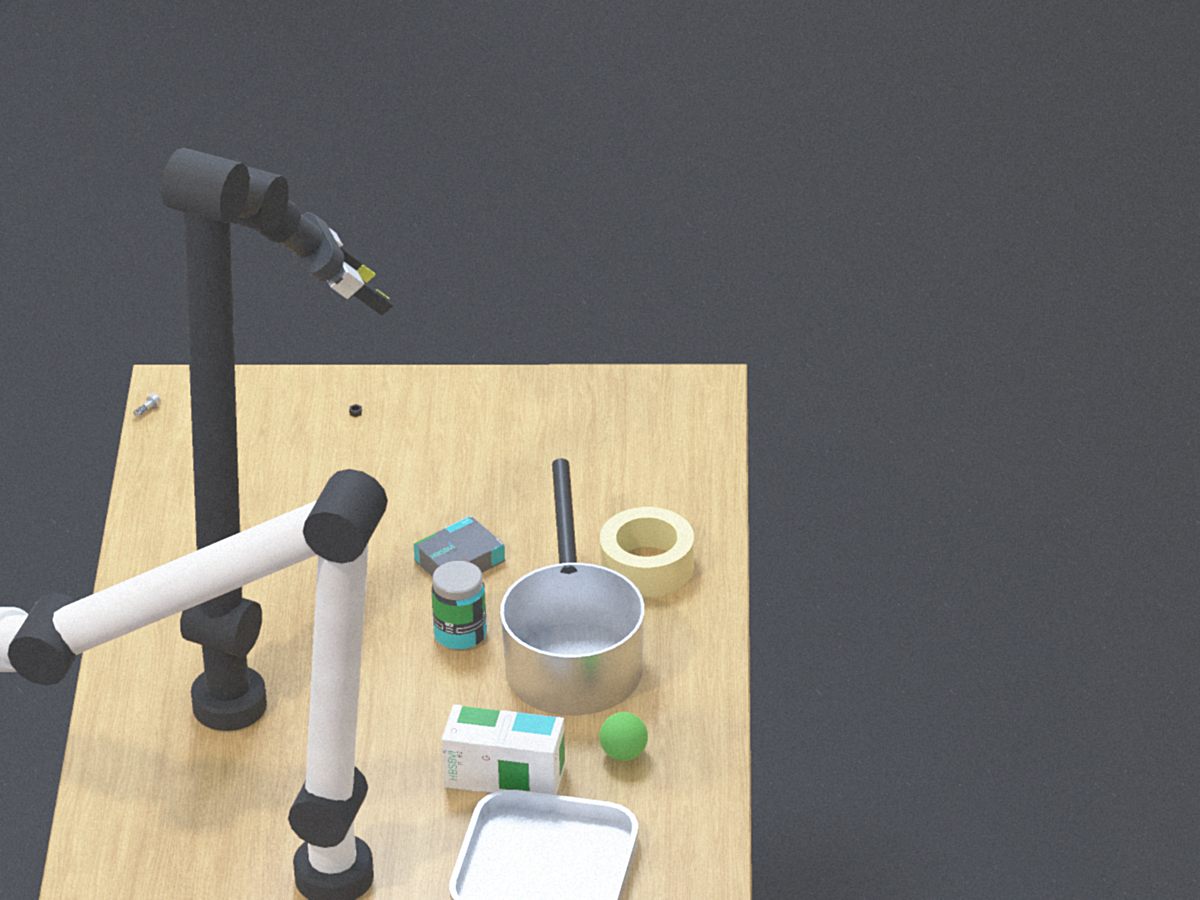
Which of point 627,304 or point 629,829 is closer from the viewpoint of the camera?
point 629,829

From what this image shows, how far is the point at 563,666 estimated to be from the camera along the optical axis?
493.4 cm

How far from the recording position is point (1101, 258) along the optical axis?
22.772 feet

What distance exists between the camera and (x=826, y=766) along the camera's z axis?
236.23 inches

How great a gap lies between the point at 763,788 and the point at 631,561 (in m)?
0.927

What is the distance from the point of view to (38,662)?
14.871ft

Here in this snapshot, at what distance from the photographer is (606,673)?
495.4cm

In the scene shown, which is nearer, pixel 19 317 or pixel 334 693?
pixel 334 693

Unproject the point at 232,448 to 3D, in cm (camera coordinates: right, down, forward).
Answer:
(-41.5, -0.2, 476.6)

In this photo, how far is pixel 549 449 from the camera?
17.645ft

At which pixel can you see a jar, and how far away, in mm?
[458,605], 5029 mm

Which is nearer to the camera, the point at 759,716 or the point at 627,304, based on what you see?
the point at 759,716

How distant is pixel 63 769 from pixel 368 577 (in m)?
0.481

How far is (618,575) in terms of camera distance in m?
5.036

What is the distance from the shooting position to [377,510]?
4420mm

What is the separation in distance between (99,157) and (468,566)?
236.5 cm

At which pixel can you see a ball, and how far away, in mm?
(623, 736), 4884 mm

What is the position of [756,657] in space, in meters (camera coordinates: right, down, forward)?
(0.229, 0.304, 6.185)

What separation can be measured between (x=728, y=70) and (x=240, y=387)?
2.110 meters
